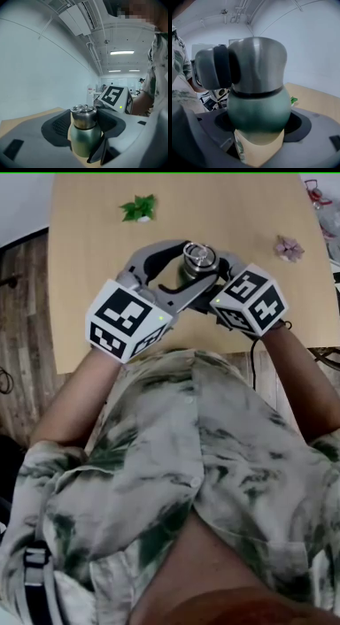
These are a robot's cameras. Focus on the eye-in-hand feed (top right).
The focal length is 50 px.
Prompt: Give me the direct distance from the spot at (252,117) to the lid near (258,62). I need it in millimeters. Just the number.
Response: 91

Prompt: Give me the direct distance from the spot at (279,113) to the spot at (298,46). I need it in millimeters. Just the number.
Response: 981

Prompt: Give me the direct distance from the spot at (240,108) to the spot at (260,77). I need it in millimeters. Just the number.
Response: 62

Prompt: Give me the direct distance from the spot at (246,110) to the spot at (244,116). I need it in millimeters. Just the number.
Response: 12

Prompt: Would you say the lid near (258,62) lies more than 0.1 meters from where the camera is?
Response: No

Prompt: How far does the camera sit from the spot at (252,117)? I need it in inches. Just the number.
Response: 3.0

